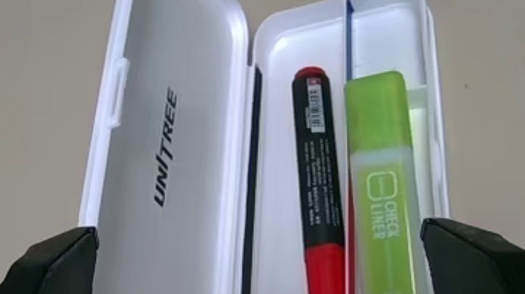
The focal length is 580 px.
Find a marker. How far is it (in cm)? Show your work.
Position in the image: (320, 200)
Opposite edges: (301, 200), (340, 197)
Apparent size = sqrt((340 - 301)^2 + (200 - 197)^2) = 39 px
Physical size ≈ 1.7 cm
Distance = focal length * physical size / apparent size = 580 * 1.7 / 39 = 25.3 cm
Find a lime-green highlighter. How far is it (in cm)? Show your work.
Position in the image: (382, 205)
Opposite edges: (355, 211), (416, 206)
Apparent size = sqrt((416 - 355)^2 + (211 - 206)^2) = 61 px
Physical size ≈ 2.4 cm
Distance = focal length * physical size / apparent size = 580 * 2.4 / 61 = 22.8 cm
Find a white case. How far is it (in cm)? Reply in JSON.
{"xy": [166, 178], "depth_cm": 23.6}
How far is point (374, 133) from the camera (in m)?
0.238
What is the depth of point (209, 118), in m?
0.270
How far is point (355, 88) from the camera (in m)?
0.246
